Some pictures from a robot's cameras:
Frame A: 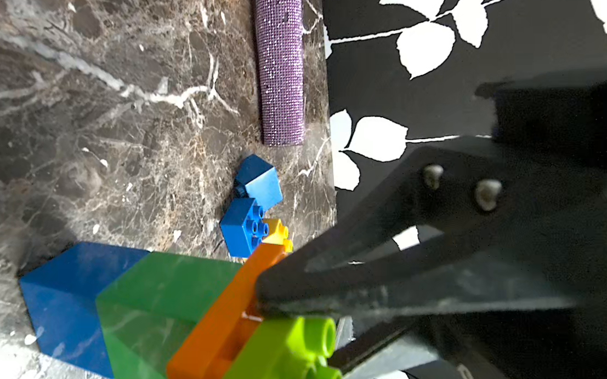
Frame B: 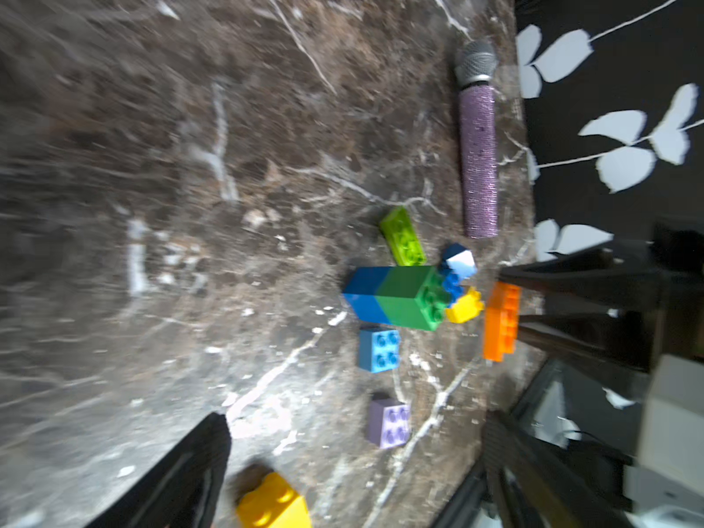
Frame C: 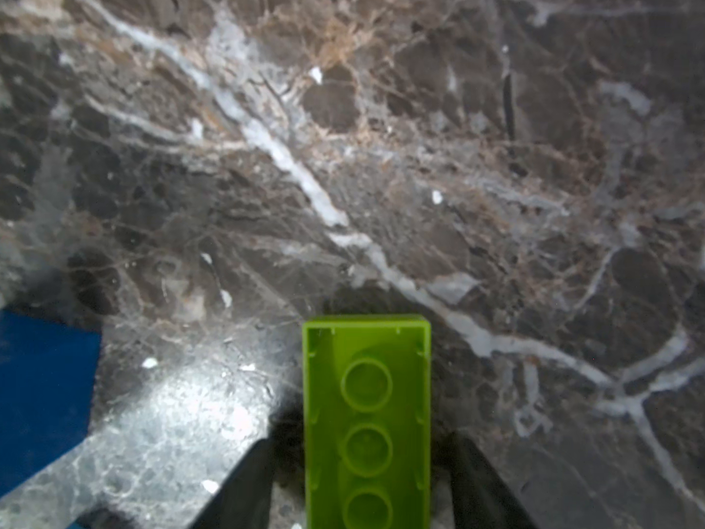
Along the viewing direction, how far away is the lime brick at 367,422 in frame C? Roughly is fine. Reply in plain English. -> Close to 85 millimetres.
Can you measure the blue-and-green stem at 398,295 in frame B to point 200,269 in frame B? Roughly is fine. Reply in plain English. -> About 131 millimetres, straight-line.
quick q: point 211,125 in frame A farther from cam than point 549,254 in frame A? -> Yes
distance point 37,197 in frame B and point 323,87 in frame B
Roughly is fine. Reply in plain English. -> roughly 199 millimetres
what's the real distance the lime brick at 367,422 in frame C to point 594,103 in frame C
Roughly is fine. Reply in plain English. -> About 102 millimetres.
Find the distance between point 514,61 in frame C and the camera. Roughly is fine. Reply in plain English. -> 91 millimetres, roughly.
